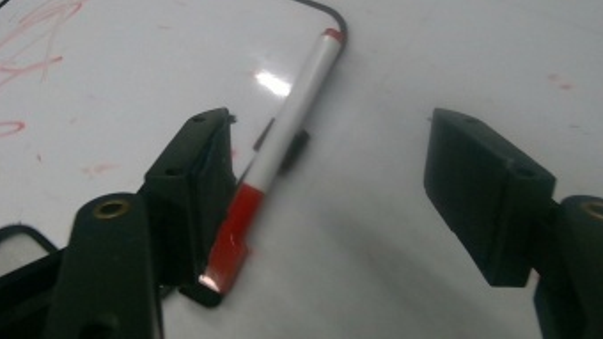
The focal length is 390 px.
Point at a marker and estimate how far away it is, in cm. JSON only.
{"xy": [229, 247], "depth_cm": 14.4}
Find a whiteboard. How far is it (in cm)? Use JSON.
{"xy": [139, 39], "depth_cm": 20.3}
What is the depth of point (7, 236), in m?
0.164
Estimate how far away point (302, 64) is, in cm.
17.8
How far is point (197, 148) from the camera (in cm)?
8.3
